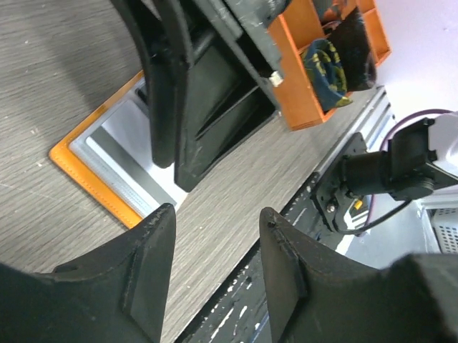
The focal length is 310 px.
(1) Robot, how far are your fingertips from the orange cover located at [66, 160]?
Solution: 13cm.
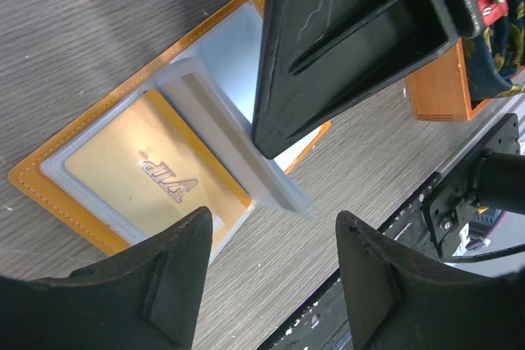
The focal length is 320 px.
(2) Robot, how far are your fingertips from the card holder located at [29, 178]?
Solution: 11cm.
